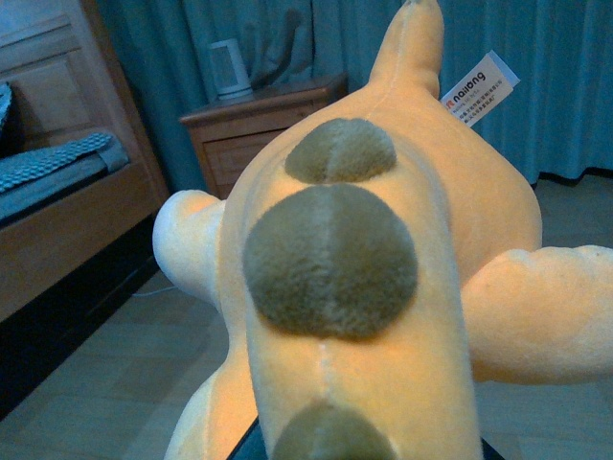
**Question:** What's the distance to the orange-yellow plush animal at (x=383, y=288) from the camera position, in cm?
**Answer:** ~5 cm

**Question:** Depth to the point at (x=126, y=178), please. In cm, please.
**Answer:** ~113 cm

**Question:** Quick one: depth of the point at (x=50, y=69), in cm?
**Answer:** ~109 cm

**Question:** Say which is nearer to the lens: the point at (x=178, y=28) or the point at (x=389, y=291).
**Answer:** The point at (x=389, y=291)

